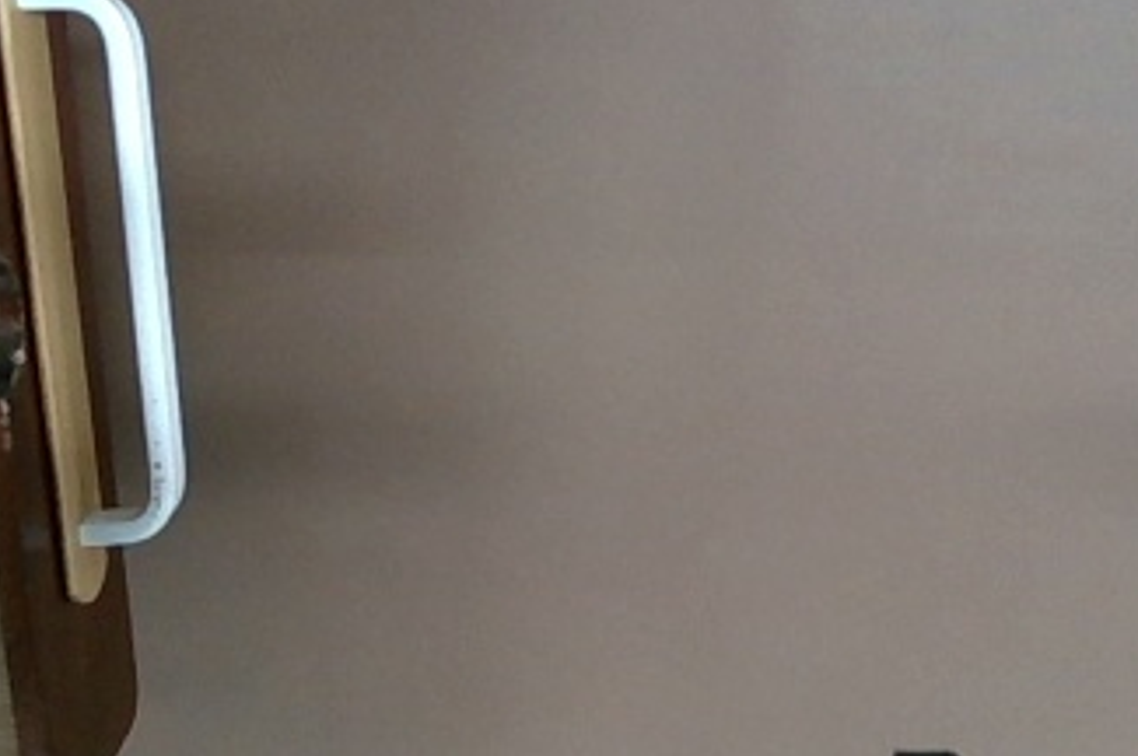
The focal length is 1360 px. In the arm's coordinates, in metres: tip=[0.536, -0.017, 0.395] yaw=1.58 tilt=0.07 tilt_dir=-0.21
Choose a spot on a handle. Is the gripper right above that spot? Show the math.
Handle: at (117, 22)
Spot straight below the gripper: (558, 184)
Error right in the picture ~ -0.129 m
Error up in the picture ~ 0.071 m
Picture right, in the arm's axes = (cos(yaw), sin(yaw)) = (cos(1.58), sin(1.58)) = (-0.009, 1.000)
Picture up, in the arm's axes = (-sin(yaw), cos(yaw)) = (-1.000, -0.009)
Move = error right * picture right + error up * picture up = -0.129 * (-0.009, 1.000) + 0.071 * (-1.000, -0.009) = (-0.070, -0.130) m
Target = tip + move = (0.536, -0.017) + (-0.070, -0.130) = (0.466, -0.147) m
Length of the move = sqrt((-0.070)**2 + (-0.130)**2) = 0.148 m
Lined up (within 0.02 m)? 0.148 >= 0.02, so no
